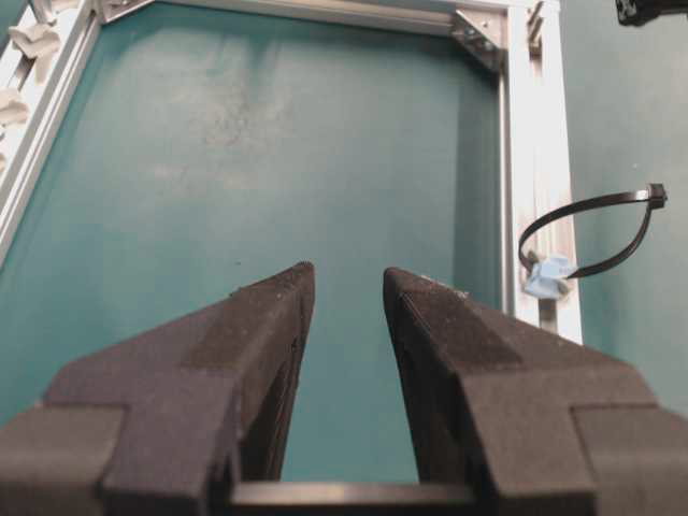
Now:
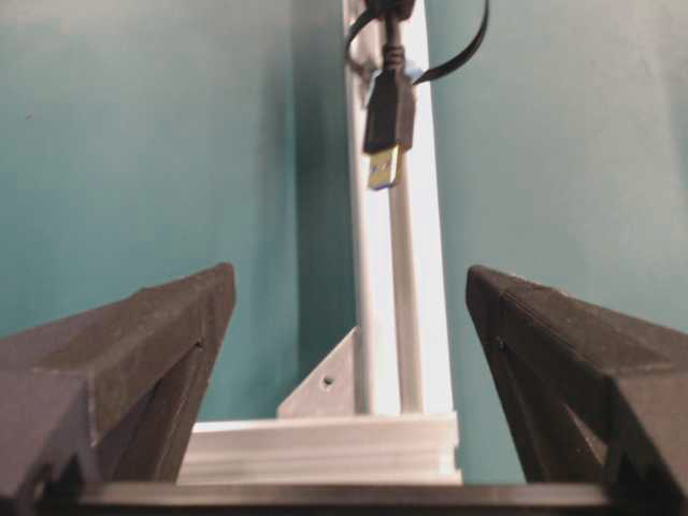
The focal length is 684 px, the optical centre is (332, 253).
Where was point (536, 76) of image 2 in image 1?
[661, 287]
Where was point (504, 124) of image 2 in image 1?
[633, 323]
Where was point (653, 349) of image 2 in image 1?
on the gripper
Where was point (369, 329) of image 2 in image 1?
hidden
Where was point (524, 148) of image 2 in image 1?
[650, 346]
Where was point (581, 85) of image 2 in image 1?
out of view
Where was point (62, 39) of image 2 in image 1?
[272, 206]
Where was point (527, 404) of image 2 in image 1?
on the gripper
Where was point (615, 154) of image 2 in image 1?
out of view
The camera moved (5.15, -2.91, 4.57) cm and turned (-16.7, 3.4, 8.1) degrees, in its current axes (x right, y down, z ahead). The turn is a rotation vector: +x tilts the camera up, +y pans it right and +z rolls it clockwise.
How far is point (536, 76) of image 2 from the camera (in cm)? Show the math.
Match in image 1: (661, 287)
Lens distortion: small
With the camera's turn undone = (661, 287) rotated by (16.7, -3.4, -8.1) degrees = (611, 41)
Disparity in x = 611 - 536 = 75 px
Pixels from centre = 611 - 332 = 279 px
Depth = (focal length * move right - pixels from centre * move ahead) / disparity = (684 * 5.15 - 279 * 4.57) / 75 = (3522.6 - 1275.03) / 75 = 2247.57 / 75 = 30.0 cm
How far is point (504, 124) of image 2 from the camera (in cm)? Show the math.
Match in image 1: (633, 323)
Lens distortion: small
With the camera's turn undone = (633, 323) rotated by (16.7, -3.4, -8.1) degrees = (584, 82)
Disparity in x = 584 - 504 = 80 px
Pixels from centre = 584 - 332 = 252 px
Depth = (focal length * move right - pixels from centre * move ahead) / disparity = (684 * 5.15 - 252 * 4.57) / 80 = (3522.6 - 1151.64) / 80 = 2370.96 / 80 = 29.6 cm
